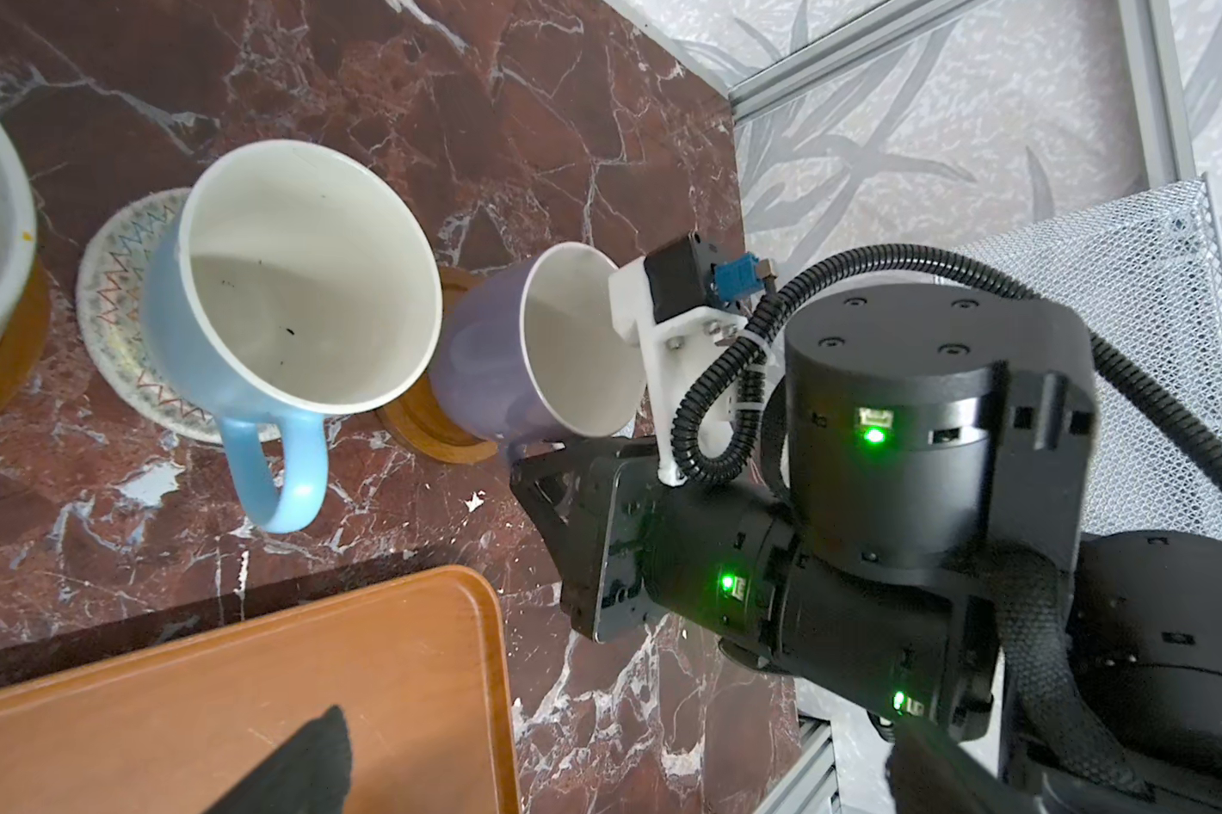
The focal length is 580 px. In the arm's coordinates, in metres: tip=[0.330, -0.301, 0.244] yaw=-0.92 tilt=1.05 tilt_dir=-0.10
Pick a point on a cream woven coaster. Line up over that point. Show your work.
Cream woven coaster: at (118, 281)
Going straight down, the gripper lands at: (189, 642)
Gap right in the picture ≈ -0.039 m
Gap up in the picture ≈ 0.130 m
Picture right, in the arm's axes = (cos(yaw), sin(yaw)) = (cos(-0.92), sin(-0.92)) = (0.606, -0.796)
Picture up, in the arm's axes = (-sin(yaw), cos(yaw)) = (0.796, 0.606)
Move = gap right × picture right + gap up × picture up = -0.039 × (0.606, -0.796) + 0.130 × (0.796, 0.606) = (0.080, 0.110) m
New position = tip + move = (0.330, -0.301) + (0.080, 0.110) = (0.410, -0.191) m
Distance to move = √(0.080² + 0.110²) = 0.136 m
Lined up before moving (within 0.02 m)? 0.136 ≥ 0.02, so no
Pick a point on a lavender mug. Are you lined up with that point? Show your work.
Lavender mug: at (484, 363)
Going straight down, the gripper lands at: (189, 642)
Gap right in the picture ≈ 0.081 m
Gap up in the picture ≈ 0.112 m
Picture right, in the arm's axes = (cos(yaw), sin(yaw)) = (cos(-0.92), sin(-0.92)) = (0.606, -0.796)
Picture up, in the arm's axes = (-sin(yaw), cos(yaw)) = (0.796, 0.606)
Move = gap right × picture right + gap up × picture up = 0.081 × (0.606, -0.796) + 0.112 × (0.796, 0.606) = (0.138, 0.003) m
New position = tip + move = (0.330, -0.301) + (0.138, 0.003) = (0.468, -0.298) m
Distance to move = √(0.138² + 0.003²) = 0.138 m
Lined up (within 0.02 m)? 0.138 ≥ 0.02, so no
